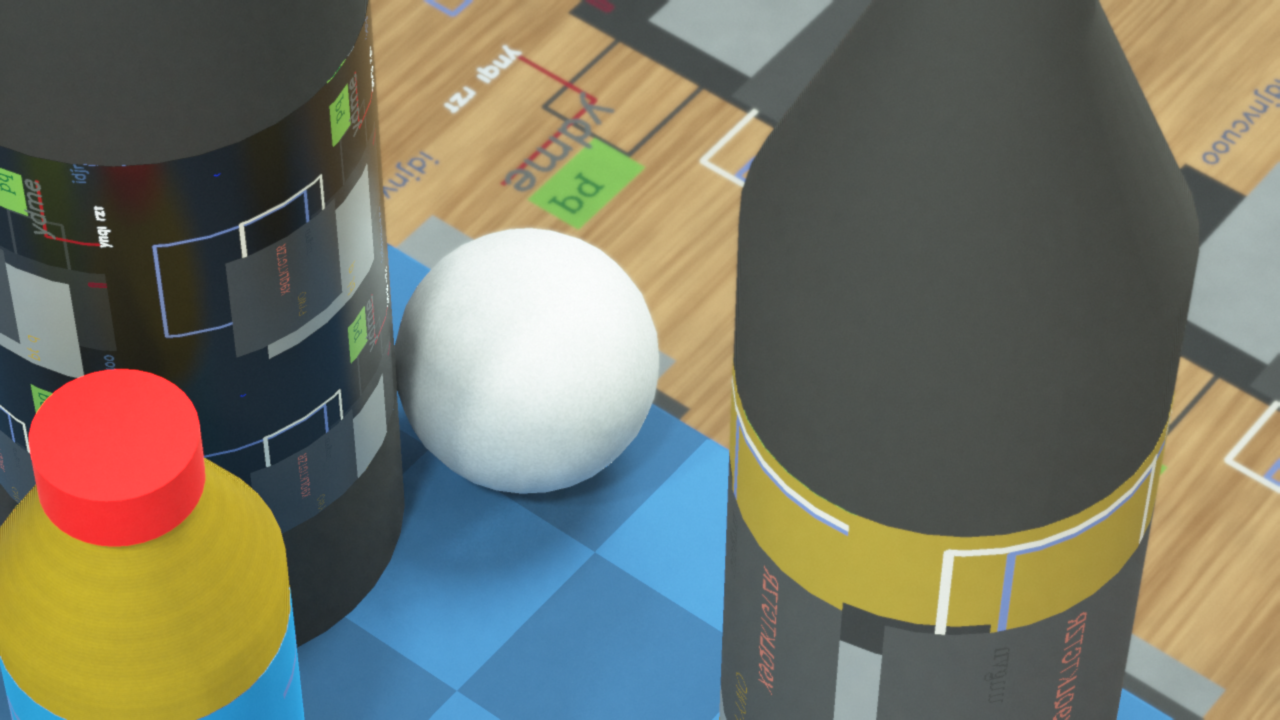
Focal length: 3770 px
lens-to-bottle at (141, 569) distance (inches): 26.4
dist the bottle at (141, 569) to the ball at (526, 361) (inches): 5.2
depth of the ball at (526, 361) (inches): 30.7
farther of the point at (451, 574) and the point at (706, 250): point at (706, 250)
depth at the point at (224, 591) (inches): 26.8
